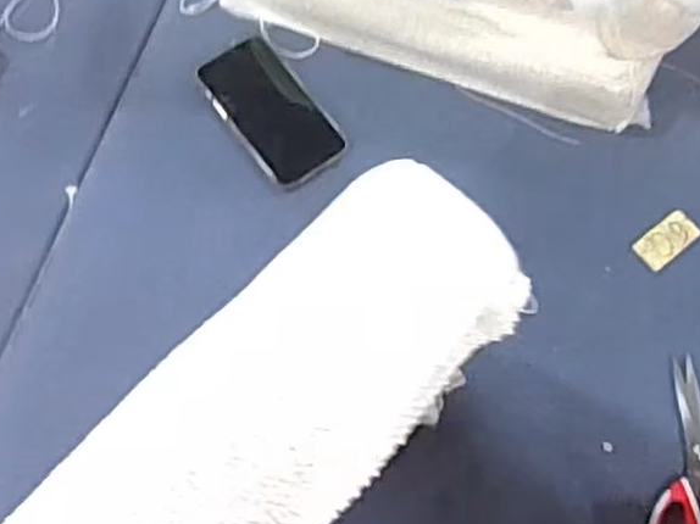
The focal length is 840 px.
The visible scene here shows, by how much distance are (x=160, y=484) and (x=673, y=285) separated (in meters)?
0.58

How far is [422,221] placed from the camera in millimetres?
330

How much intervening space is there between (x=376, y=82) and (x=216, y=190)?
0.19 meters

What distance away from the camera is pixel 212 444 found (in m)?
0.30

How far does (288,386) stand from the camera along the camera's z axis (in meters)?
0.30

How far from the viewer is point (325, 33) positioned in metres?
0.82

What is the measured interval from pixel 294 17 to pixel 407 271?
56.6 cm

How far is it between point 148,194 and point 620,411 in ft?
1.52

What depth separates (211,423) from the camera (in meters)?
0.30

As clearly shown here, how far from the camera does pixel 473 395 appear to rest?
70.7 centimetres

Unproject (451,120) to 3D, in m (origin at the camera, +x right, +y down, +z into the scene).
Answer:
(0.102, -0.142, 0.816)

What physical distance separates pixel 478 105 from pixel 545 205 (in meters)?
0.13

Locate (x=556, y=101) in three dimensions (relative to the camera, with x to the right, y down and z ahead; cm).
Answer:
(19.9, -15.4, 77.9)

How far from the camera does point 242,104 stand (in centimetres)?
81.2

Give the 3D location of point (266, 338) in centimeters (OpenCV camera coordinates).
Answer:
(-2.9, 2.6, 31.1)

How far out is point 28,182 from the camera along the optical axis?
0.81m

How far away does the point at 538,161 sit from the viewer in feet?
2.62
